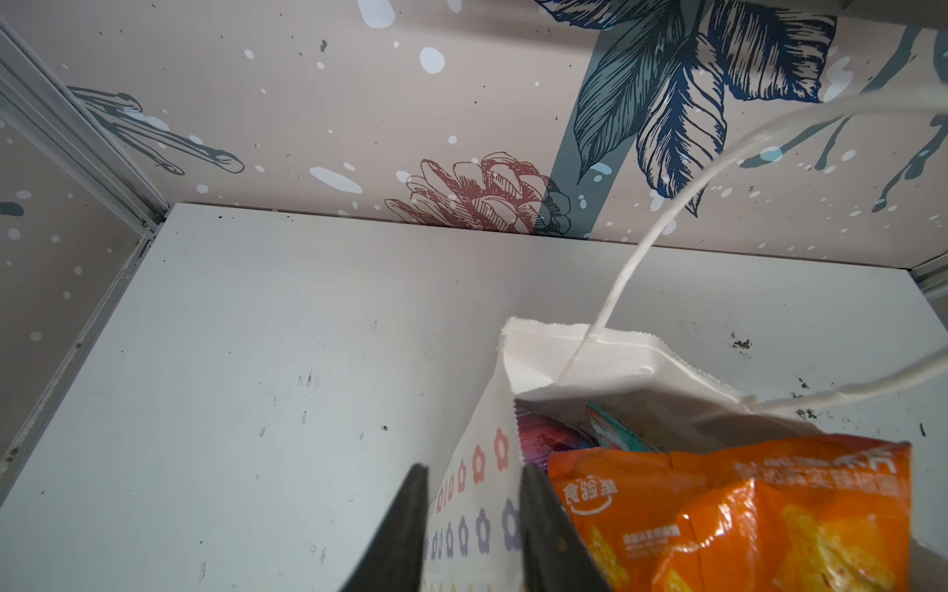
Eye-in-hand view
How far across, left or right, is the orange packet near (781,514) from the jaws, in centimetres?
10.6 centimetres right

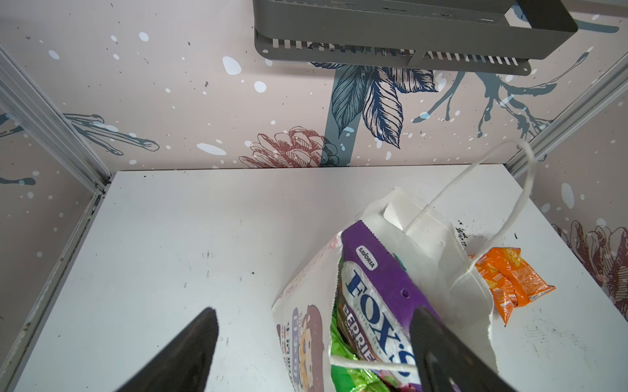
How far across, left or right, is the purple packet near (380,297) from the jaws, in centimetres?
5.5 centimetres right

